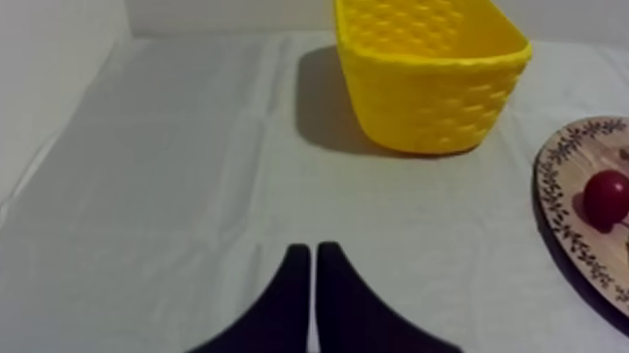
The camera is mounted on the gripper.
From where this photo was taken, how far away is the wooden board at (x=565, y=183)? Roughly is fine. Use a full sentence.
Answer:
The distance between the lens and the wooden board at (x=565, y=183) is 39 centimeters.
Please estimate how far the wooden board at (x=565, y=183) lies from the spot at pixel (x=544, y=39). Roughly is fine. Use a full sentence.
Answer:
From the wooden board at (x=565, y=183) to the spot at pixel (x=544, y=39) it is 37 centimeters.
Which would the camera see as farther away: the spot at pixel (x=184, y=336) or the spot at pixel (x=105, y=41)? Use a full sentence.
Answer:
For the spot at pixel (x=184, y=336) versus the spot at pixel (x=105, y=41), the deeper object is the spot at pixel (x=105, y=41).
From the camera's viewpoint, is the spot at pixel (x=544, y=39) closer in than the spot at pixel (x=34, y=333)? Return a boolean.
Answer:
False
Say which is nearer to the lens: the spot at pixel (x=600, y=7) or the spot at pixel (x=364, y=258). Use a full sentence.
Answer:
From the camera's viewpoint, the closer of the spot at pixel (x=600, y=7) and the spot at pixel (x=364, y=258) is the spot at pixel (x=364, y=258).
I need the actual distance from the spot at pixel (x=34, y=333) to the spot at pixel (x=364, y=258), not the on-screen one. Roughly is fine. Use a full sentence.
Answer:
The spot at pixel (x=34, y=333) and the spot at pixel (x=364, y=258) sit about 27 centimeters from each other.
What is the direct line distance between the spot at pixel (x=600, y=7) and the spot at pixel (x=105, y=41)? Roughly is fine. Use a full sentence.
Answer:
Going straight from the spot at pixel (x=600, y=7) to the spot at pixel (x=105, y=41) covers 80 centimeters.
